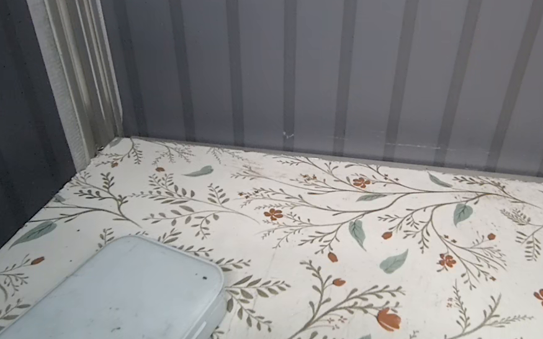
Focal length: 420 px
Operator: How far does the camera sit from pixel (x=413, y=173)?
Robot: The distance between the lens and pixel (x=413, y=173) is 16 inches.
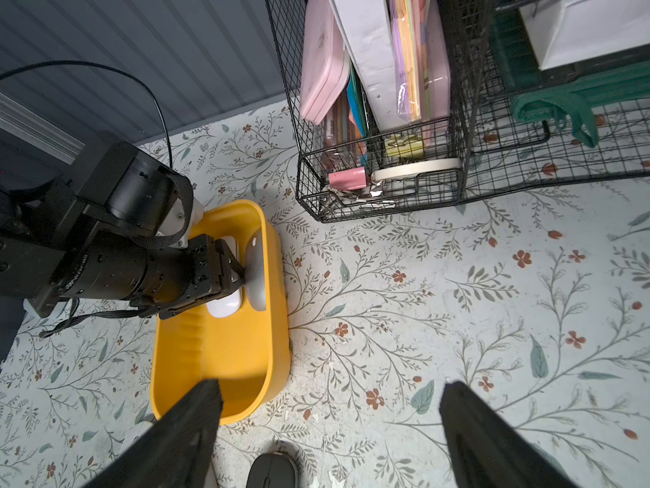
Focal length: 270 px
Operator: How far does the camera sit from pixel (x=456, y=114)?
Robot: The distance between the lens and pixel (x=456, y=114) is 11 inches.
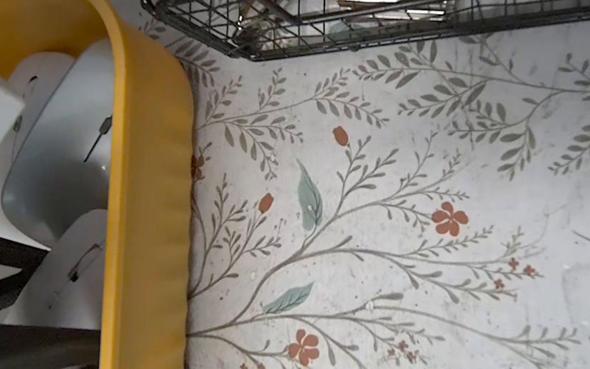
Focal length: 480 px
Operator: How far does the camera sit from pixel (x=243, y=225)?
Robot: The distance between the lens and pixel (x=243, y=225) is 10 inches.
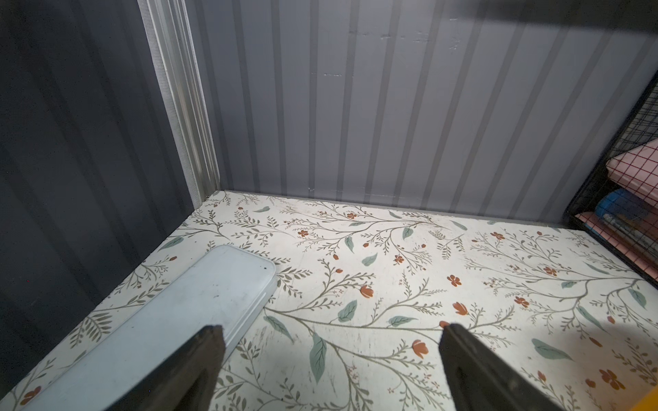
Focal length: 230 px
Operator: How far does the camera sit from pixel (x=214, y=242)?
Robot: The distance between the lens and pixel (x=214, y=242) is 13 inches.
